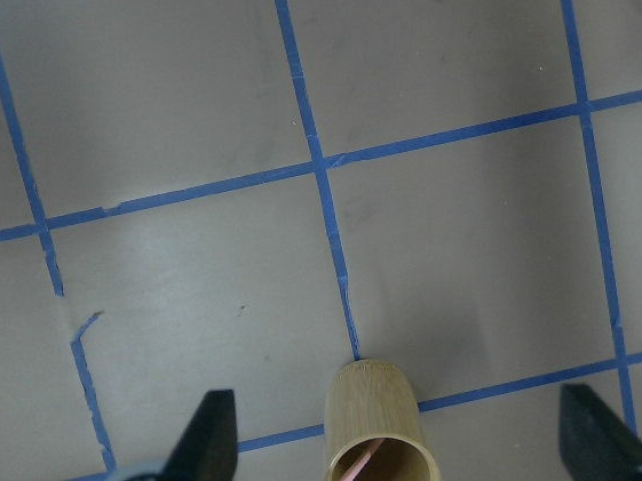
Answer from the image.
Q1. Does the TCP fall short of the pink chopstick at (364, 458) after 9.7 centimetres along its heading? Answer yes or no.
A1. Yes.

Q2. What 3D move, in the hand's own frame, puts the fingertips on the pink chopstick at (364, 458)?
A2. Left 0.6 centimetres, down 16.1 centimetres and forward 23.9 centimetres.

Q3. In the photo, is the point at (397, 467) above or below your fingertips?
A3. Below.

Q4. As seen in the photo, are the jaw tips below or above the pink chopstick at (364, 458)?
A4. Above.

